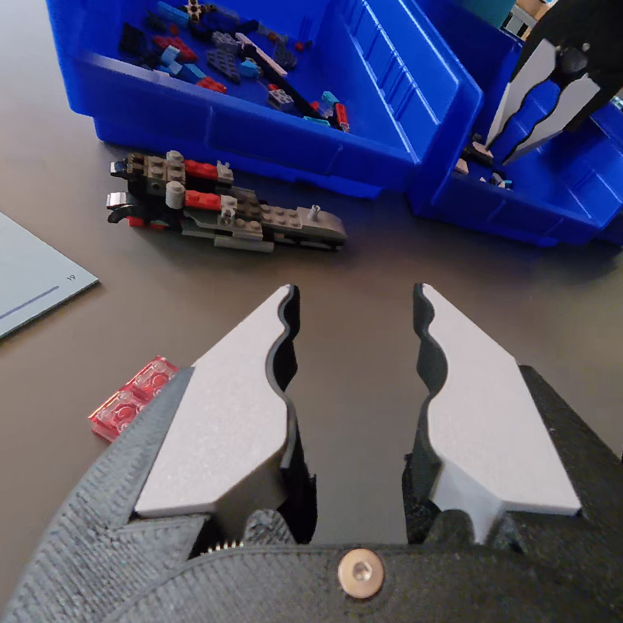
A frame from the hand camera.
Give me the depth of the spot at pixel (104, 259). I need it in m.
0.189 m.
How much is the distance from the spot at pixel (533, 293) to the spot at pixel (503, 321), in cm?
7.1 cm.
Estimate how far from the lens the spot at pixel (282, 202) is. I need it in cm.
26.2 cm.
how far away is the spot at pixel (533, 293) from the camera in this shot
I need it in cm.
31.2 cm.
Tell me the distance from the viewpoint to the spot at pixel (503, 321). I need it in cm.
27.2 cm.
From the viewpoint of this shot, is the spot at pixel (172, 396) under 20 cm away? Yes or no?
Yes.
